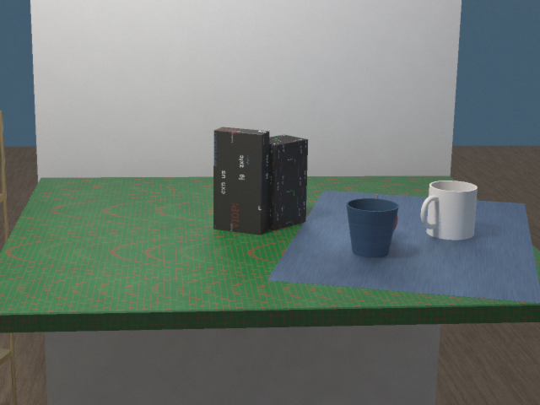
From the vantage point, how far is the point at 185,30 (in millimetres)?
2204

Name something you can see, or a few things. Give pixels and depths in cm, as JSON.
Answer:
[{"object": "cup", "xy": [371, 225], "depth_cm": 167.2}, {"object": "mug", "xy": [450, 210], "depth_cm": 179.5}]

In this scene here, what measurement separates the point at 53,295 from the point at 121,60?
85.1 cm

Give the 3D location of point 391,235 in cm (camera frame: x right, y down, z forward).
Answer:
(20.7, 5.7, 169.9)

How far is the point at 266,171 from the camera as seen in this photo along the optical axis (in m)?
1.81

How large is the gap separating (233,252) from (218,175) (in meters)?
0.17

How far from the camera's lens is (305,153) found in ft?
6.12

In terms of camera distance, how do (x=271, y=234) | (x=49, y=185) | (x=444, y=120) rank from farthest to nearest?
(x=444, y=120) → (x=49, y=185) → (x=271, y=234)

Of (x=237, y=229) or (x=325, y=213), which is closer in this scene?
(x=237, y=229)

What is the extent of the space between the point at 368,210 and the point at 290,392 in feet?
2.78

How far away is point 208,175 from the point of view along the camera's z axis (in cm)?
229.2

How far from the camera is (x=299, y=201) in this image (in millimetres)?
1880

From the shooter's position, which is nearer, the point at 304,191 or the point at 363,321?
the point at 363,321

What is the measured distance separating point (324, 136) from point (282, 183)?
485 millimetres

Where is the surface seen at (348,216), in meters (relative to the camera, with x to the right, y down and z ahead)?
(0.135, 0.024, 1.699)

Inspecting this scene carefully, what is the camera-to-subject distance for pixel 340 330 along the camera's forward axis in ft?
7.95

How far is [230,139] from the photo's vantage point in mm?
1792

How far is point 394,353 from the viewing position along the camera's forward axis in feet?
8.04
